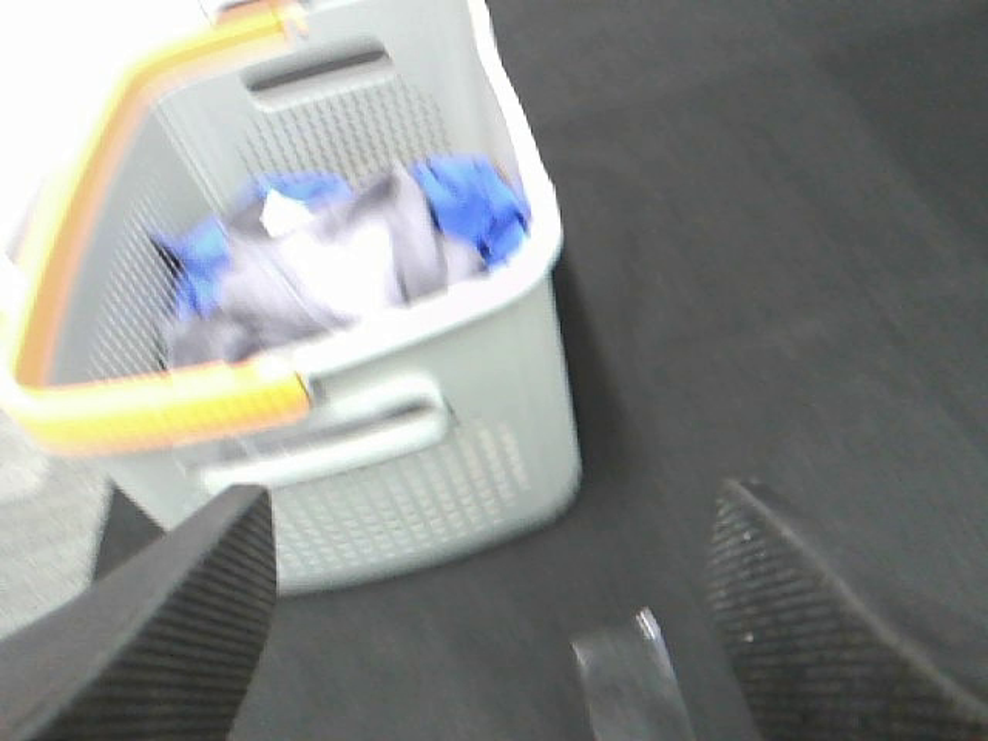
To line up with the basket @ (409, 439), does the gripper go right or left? left
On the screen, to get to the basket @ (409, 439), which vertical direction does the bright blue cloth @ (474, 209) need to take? down
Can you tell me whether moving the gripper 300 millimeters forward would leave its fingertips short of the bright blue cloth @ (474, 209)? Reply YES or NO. YES.
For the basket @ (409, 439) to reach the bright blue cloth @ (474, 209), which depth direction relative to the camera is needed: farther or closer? farther
